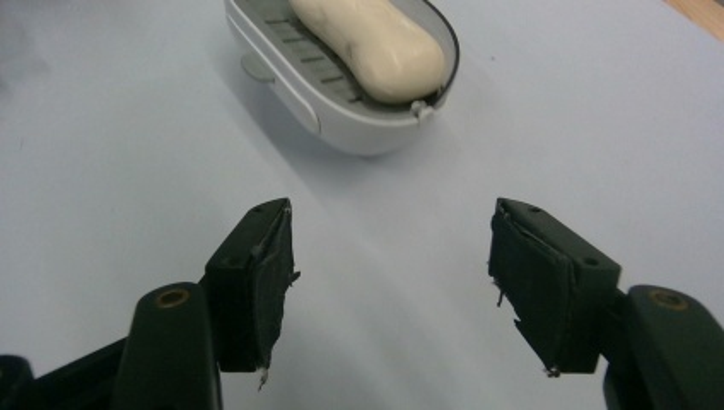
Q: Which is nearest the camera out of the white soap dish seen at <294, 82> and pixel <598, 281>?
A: pixel <598, 281>
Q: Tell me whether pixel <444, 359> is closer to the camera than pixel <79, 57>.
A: Yes
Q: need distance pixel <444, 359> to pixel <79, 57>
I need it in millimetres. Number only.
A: 288
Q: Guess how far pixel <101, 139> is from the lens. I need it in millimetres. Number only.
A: 219
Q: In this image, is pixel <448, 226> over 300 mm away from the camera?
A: No
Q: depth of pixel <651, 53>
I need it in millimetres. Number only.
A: 242
